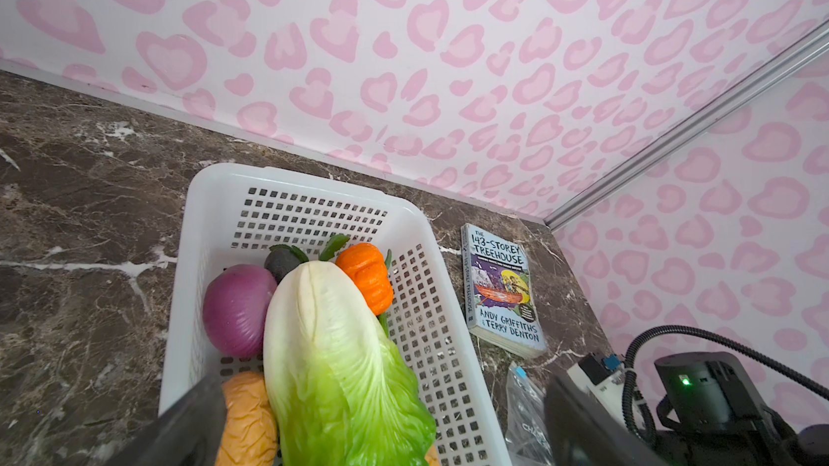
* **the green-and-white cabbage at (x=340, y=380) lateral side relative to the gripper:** Left.
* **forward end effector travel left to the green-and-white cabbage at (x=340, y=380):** 102 mm.
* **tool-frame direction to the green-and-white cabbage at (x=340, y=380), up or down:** Down.
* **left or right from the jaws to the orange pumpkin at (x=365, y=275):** Left.
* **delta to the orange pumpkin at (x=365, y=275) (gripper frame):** 13 mm left; 133 mm down; 222 mm forward.
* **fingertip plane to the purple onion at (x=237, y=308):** 149 mm.
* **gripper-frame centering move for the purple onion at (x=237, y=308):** 116 mm left; 108 mm down.
